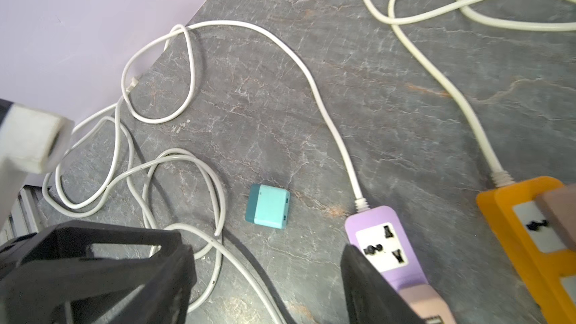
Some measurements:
Suppose the purple socket strip and the teal plug switched positions. On which side of the teal plug would the purple socket strip then be, left or right?
Left.

Claim one: the purple socket strip sits left of the teal plug. Claim two: the purple socket strip sits right of the teal plug. Which claim is false, the first claim or the second claim?
The first claim.

